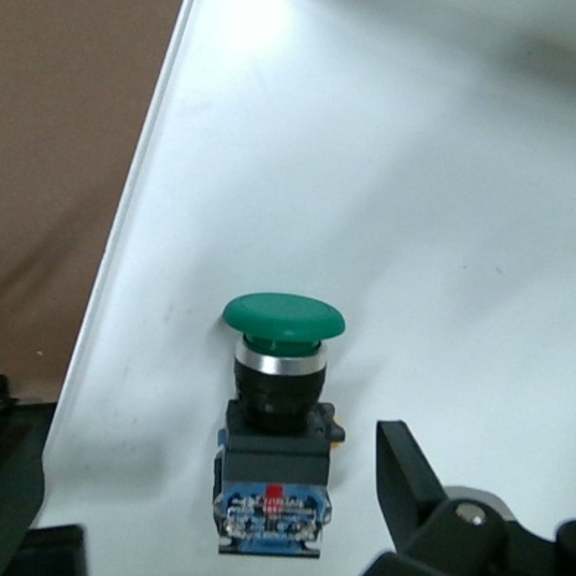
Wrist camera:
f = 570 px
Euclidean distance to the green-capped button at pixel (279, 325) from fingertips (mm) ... 39
